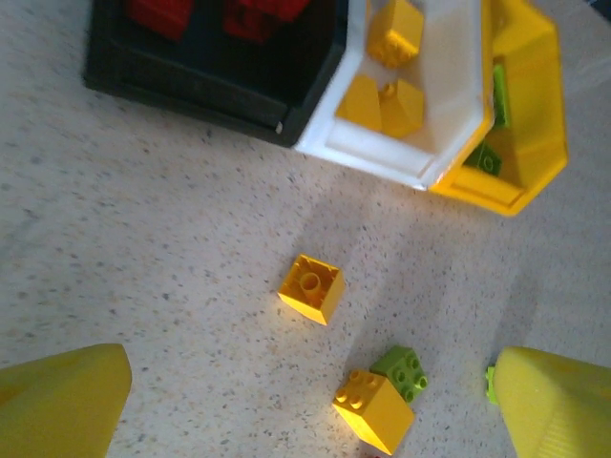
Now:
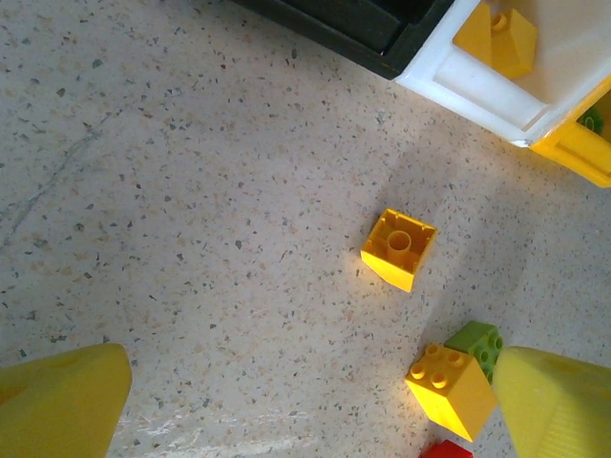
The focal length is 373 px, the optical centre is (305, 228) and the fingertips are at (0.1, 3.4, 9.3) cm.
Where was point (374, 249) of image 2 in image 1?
[290, 290]
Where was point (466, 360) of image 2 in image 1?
[379, 381]
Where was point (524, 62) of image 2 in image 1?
[413, 121]
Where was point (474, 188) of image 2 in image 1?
[387, 227]
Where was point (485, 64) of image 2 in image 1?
[370, 129]
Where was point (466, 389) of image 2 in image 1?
[380, 408]
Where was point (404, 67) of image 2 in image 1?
[296, 139]
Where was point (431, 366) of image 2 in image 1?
[352, 390]
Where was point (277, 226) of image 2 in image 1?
[200, 278]
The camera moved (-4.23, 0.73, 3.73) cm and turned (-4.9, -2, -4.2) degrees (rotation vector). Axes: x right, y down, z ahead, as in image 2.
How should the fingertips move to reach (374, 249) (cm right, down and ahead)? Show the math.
Same point in image 1: (290, 290)
Lens distortion: small
With the camera's turn undone = (290, 290) rotated by (4.9, 2, 4.2) degrees = (300, 257)
Disparity in x = 300 − 374 = -74 px
Pixels from centre = 300 − 305 = -5 px
Depth = (focal length × move right − pixels from centre × move ahead) ÷ disparity = (373 × (-4.23) − (-5) × 3.73) ÷ (-74) = (-1577.79 − (-18.65)) ÷ (-74) = -1559.14 ÷ (-74) = 21.1 cm
Right of the camera = (x − centre x) × depth ÷ focal length = (374 − 305) × 21.1 ÷ 373 = 3.9 cm
Down from the camera = (y − centre y) × depth ÷ focal length = (249 − 228) × 21.1 ÷ 373 = 1.2 cm
From the fingertips = (right, down, depth) − fingertips = (3.9, 1.2, 21.1) − (0.1, 3.4, 9.3) = (3.8, -2.2, 11.8) cm
Is that point where the fingertips would close? no
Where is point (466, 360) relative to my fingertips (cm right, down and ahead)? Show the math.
Same point in image 1: (379, 381)
Lens distortion: small
With the camera's turn undone = (379, 381) rotated by (4.9, 2, 4.2) degrees = (380, 351)
Disparity in x = 380 − 466 = -86 px
Pixels from centre = 380 − 305 = 75 px
Depth = (focal length × move right − pixels from centre × move ahead) ÷ disparity = (373 × (-4.23) − 75 × 3.73) ÷ (-86) = (-1577.79 − 279.75) ÷ (-86) = -1857.54 ÷ (-86) = 21.6 cm
Right of the camera = (x − centre x) × depth ÷ focal length = (466 − 305) × 21.6 ÷ 373 = 9.3 cm
Down from the camera = (y − centre y) × depth ÷ focal length = (360 − 228) × 21.6 ÷ 373 = 7.6 cm
From the fingertips = (right, down, depth) − fingertips = (9.3, 7.6, 21.6) − (0.1, 3.4, 9.3) = (9.2, 4.2, 12.3) cm
Is that point where the fingertips would close? no
